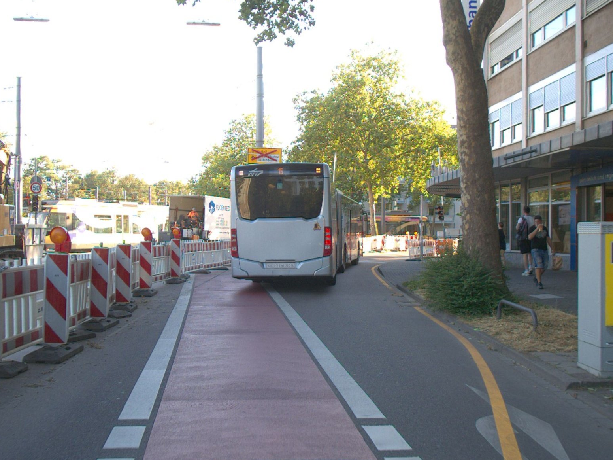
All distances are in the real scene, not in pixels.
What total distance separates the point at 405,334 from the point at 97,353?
14.8 ft

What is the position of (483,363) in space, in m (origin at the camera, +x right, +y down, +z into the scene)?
(2.10, 1.51, 7.67)

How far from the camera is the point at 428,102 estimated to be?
164 feet

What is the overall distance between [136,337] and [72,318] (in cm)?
106

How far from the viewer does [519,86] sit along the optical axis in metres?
23.3

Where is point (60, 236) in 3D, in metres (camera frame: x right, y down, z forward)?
(-15.79, 0.38, 40.43)

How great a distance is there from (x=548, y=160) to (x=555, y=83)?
179 inches

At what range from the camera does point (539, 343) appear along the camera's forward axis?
8311mm

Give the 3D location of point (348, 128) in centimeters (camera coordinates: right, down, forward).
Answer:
(299, -684, 4511)

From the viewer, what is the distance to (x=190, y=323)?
1034 centimetres

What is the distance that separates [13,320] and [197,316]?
454 centimetres

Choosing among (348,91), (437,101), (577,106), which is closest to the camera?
(577,106)

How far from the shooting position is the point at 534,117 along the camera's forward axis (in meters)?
22.6

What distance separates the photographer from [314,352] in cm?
813

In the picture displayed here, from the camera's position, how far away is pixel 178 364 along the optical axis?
7.25 m

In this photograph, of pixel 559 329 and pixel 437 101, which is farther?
pixel 437 101

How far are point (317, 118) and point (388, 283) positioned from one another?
2922 centimetres

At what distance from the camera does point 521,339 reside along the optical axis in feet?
28.3

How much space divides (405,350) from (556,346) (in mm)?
1855

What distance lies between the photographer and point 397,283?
19.2m

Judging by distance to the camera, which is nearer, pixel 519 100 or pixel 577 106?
pixel 577 106

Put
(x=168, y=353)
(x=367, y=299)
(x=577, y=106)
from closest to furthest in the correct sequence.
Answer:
1. (x=168, y=353)
2. (x=367, y=299)
3. (x=577, y=106)

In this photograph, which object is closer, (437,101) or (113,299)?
(113,299)
